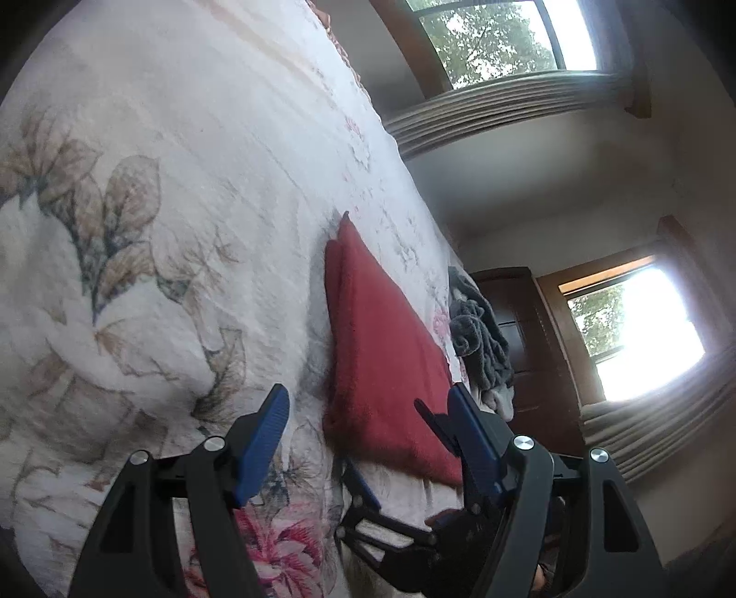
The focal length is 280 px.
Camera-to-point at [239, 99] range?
16.7cm
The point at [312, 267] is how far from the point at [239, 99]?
16.5cm
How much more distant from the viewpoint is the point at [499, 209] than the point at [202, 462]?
188.4cm
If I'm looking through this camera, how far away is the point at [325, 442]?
15.4cm
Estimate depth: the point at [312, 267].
22.5cm
